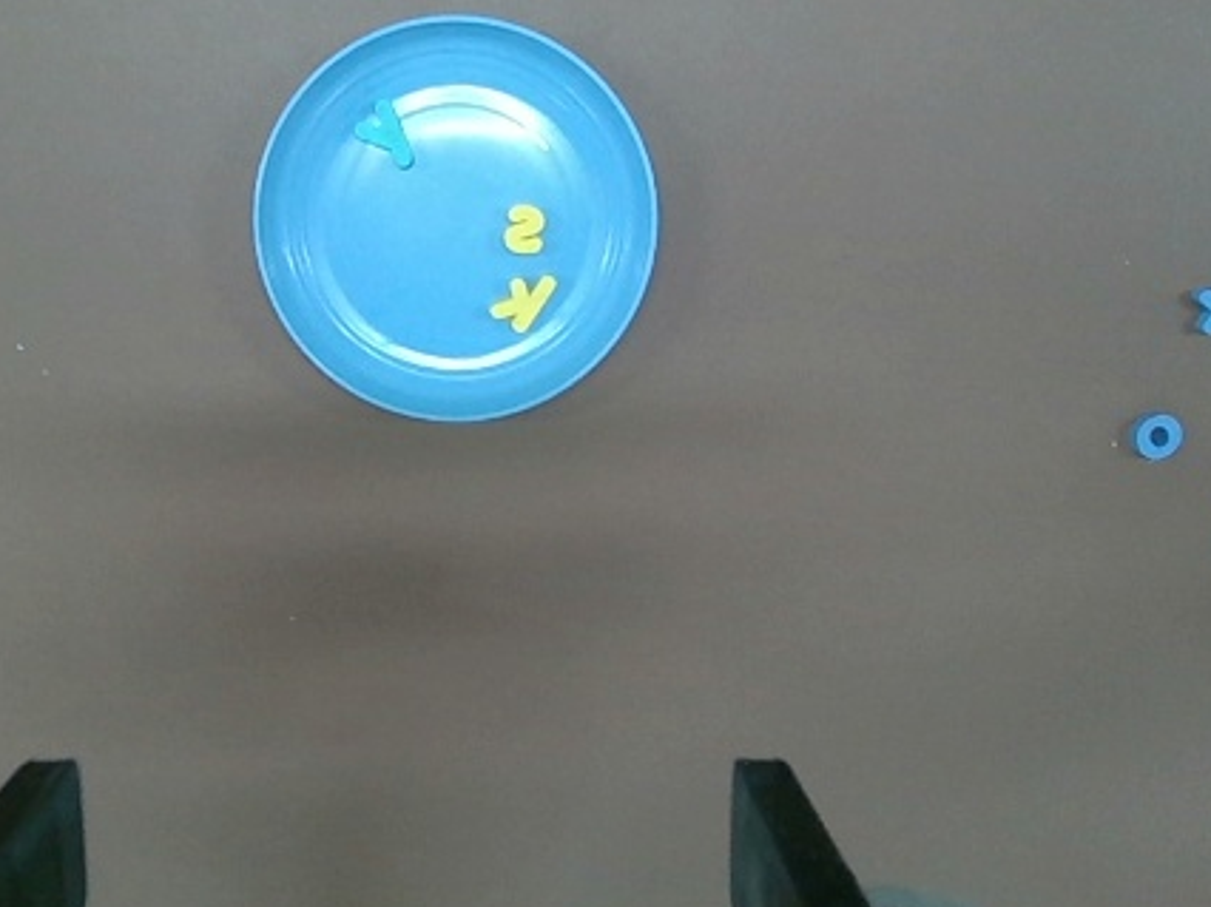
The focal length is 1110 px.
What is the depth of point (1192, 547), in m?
0.605
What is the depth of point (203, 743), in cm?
60.8
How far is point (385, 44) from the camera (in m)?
0.527
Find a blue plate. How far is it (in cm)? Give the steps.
Position in the image: (456, 183)
Edge pixels: (456, 18), (456, 419)
Span in the image = 419 - 18 = 401 px
Actual span ≈ 19.6 cm
Depth = focal length × actual span / span in the image = 1110 × 19.6 / 401 = 54.3 cm
